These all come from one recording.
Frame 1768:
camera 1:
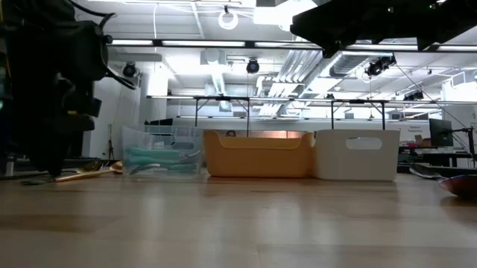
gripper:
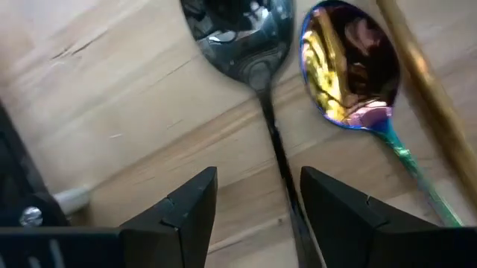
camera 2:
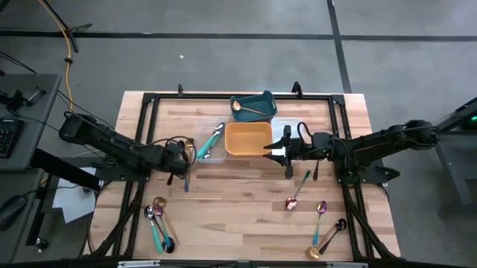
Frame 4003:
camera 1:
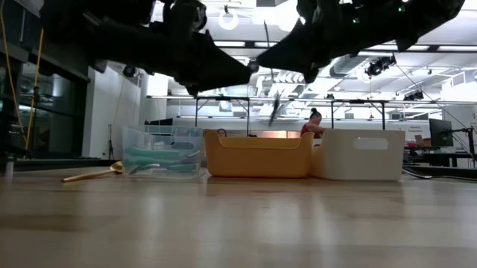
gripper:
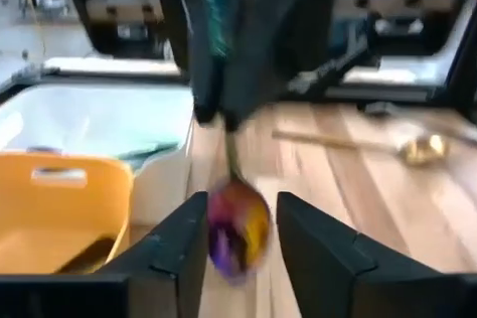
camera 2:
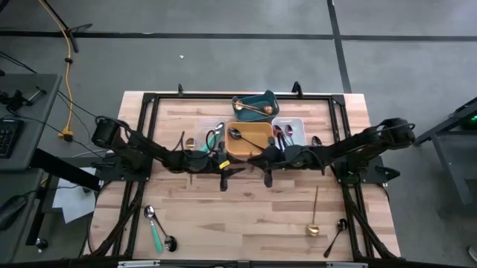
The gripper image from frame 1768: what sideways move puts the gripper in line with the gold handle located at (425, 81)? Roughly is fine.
7cm right.

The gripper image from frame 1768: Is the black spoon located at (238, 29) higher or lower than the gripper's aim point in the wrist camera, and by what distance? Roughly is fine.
6cm up.

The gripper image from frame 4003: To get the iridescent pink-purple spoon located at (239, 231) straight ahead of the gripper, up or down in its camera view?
Down.

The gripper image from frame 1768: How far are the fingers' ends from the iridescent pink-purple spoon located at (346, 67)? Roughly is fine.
6cm.

